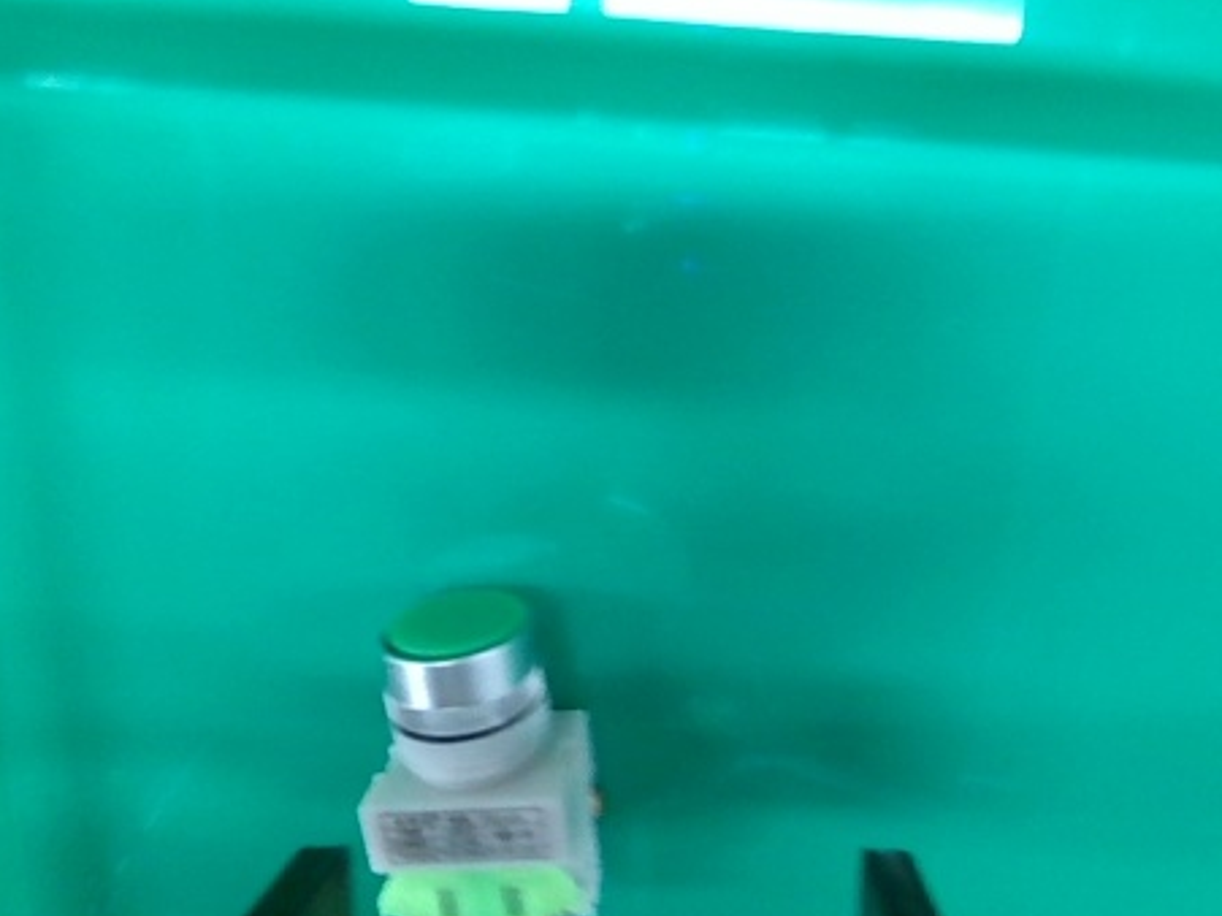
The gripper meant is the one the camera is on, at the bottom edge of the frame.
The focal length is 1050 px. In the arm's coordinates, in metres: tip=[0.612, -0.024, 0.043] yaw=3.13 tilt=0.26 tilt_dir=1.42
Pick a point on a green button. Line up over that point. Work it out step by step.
Green button: pixel (475, 762)
Going straight down, the gripper lands at: (628, 720)
Error right in the image ≈ -0.024 m
Error up in the image ≈ 0.008 m (measured in the arm's xy plane; from this camera angle, the point appears below the landing spot)
Image right, in the arm's axes = (cos(yaw), sin(yaw)) = (cos(3.13), sin(3.13)) = (-1.000, 0.012)
Image up, in the arm's axes = (-sin(yaw), cos(yaw)) = (-0.012, -1.000)
Move = error right × image right + error up × image up = -0.024 × (-1.000, 0.012) + 0.008 × (-0.012, -1.000) = (0.024, -0.008) m
Target = tip + move = (0.612, -0.024) + (0.024, -0.008) = (0.636, -0.032) m
Distance to move = √(0.024² + (-0.008)²) = 0.025 m
Already lined up (within 0.02 m)? 0.025 ≥ 0.02, so no
